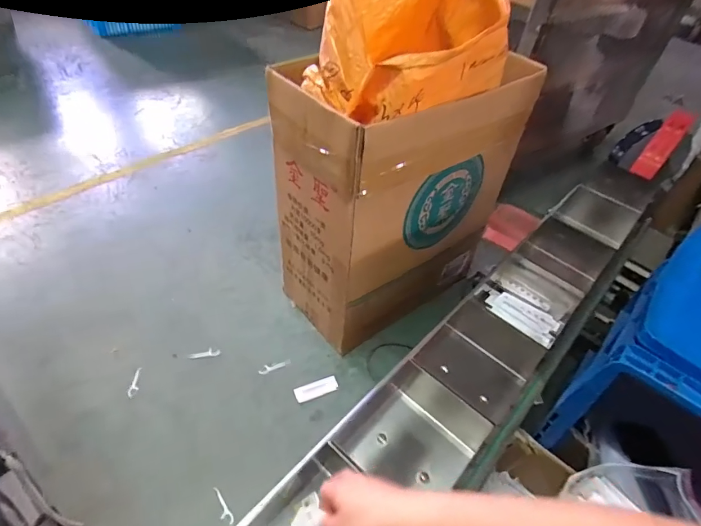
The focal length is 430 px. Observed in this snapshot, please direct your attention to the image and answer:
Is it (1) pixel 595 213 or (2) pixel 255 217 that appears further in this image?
(2) pixel 255 217

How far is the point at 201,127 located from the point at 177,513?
5.194 feet

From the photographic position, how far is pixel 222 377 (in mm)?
945

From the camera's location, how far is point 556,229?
0.94 metres

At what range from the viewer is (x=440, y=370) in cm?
65.8

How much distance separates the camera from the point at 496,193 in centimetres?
103.9

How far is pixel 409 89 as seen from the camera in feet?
2.02

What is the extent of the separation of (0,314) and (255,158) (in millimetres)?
937

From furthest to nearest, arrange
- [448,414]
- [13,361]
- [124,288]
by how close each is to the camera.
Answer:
[124,288]
[13,361]
[448,414]

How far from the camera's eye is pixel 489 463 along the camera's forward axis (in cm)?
58.6

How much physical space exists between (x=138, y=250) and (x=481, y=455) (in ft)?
3.43

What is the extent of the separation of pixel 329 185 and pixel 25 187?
1290mm

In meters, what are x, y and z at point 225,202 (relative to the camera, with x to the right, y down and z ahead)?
(-0.419, -0.202, 1.433)

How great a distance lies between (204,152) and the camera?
1.66 meters

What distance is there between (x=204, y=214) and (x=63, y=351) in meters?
0.56

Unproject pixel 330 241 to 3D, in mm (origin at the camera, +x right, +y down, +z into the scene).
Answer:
(-39, -42, 823)

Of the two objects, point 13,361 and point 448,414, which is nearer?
point 448,414

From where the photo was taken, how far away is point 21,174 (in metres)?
1.50

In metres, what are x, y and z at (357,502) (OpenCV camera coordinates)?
(0.006, 0.204, 0.366)

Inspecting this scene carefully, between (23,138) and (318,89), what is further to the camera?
(23,138)

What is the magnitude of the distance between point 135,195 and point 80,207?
16.7 centimetres

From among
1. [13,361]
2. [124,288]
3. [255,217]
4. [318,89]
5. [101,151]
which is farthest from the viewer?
[101,151]

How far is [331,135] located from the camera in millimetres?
669
